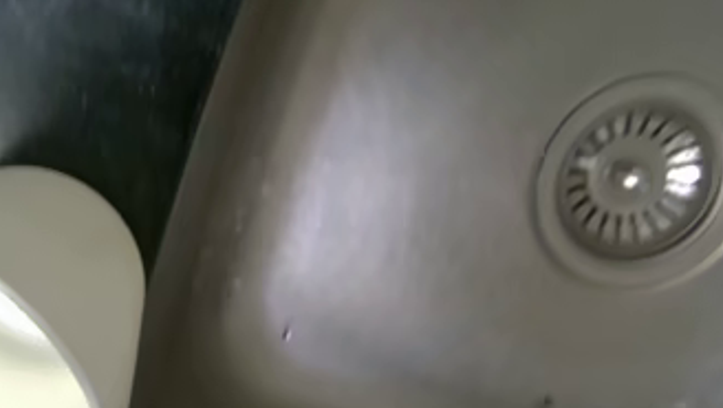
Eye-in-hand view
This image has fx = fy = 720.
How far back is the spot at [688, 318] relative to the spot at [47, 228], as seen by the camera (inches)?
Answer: 3.0
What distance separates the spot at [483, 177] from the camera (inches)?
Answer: 7.3
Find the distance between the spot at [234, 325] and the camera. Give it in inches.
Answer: 7.4
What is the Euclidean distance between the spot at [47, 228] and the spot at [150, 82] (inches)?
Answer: 2.1
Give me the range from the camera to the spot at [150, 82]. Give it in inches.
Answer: 6.7
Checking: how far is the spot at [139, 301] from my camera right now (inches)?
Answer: 6.4
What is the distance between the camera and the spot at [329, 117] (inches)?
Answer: 7.0
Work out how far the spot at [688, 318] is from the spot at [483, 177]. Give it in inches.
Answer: 2.8
